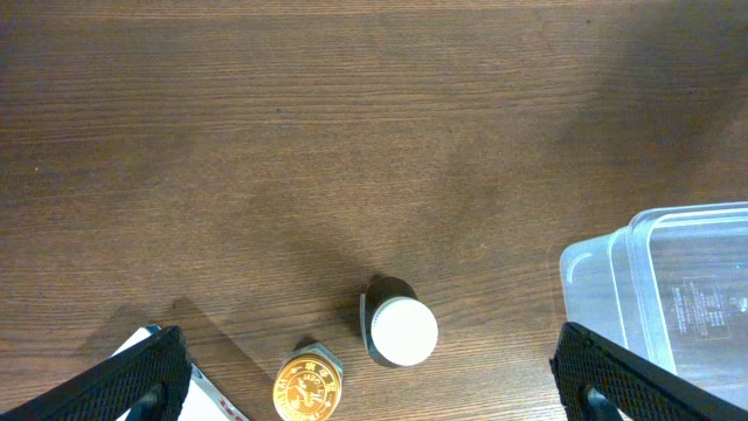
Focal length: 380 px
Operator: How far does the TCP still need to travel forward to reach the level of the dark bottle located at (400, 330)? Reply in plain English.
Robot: 6.2 centimeters.
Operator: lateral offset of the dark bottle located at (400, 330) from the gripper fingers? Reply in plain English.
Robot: Best guess: 1.3 centimeters to the right.
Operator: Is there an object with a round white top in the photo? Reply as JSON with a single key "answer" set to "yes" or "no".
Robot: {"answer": "yes"}
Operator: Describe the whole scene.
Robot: The camera looks down at a dark brown wooden surface, with black gripper fingers at the lower left and lower right edges. Near the bottom are a dark container with a round white top, another item with a round gold-coloured top, and part of a flat white object. A pale plastic bin sits at the right, and much of the upper surface is empty.
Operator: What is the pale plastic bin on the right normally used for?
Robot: It is normally used for holding or storing things.
